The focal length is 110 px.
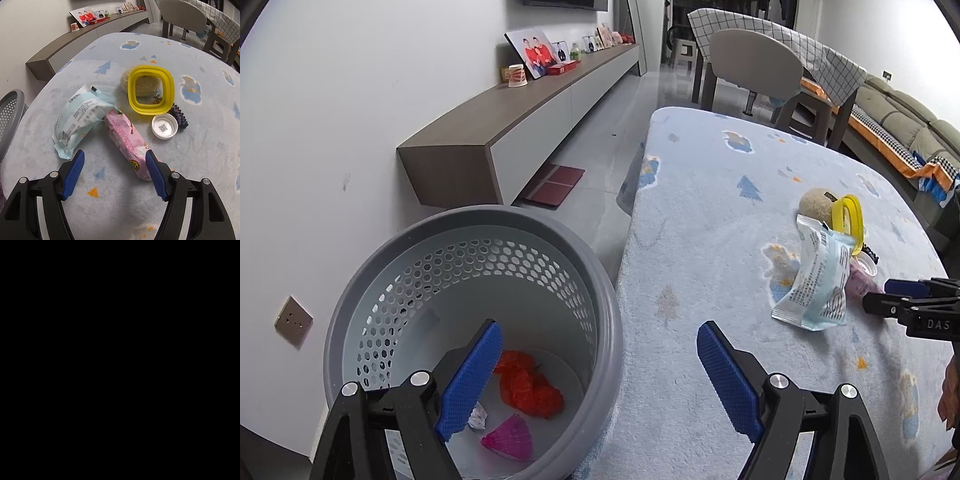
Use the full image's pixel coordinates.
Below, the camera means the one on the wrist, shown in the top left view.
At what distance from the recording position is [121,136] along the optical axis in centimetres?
13.1

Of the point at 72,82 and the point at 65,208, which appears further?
the point at 72,82

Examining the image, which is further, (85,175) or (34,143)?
(34,143)

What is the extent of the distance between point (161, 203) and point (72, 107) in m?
0.17

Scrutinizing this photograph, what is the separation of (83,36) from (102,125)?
83.4cm

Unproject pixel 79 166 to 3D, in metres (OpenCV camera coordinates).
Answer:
(-0.038, 0.044, 0.098)

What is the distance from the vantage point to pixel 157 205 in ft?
0.36

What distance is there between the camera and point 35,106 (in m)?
0.21

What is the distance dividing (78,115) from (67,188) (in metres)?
0.09

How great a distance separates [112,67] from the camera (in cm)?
24.8

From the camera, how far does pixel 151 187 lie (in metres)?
0.12

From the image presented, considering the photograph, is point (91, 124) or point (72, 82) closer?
point (91, 124)

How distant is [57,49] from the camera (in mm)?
518

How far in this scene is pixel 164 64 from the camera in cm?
24.5

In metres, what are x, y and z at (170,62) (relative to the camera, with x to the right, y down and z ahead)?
(0.134, -0.154, 0.252)

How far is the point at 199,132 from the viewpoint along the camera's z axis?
6.11 inches

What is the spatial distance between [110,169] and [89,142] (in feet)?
0.17
